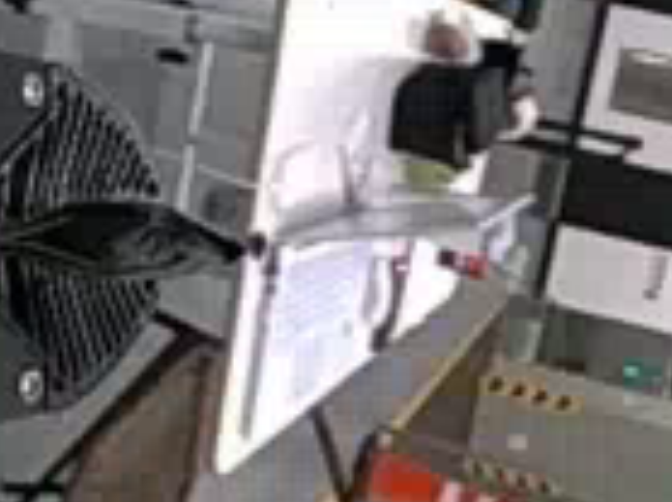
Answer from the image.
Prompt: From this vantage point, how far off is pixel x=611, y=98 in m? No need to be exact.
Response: It's 9.5 metres away.

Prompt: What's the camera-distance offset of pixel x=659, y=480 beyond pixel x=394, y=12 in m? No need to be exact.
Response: That's about 6.2 metres.

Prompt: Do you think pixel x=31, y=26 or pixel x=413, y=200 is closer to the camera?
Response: Pixel x=413, y=200 sits closer.

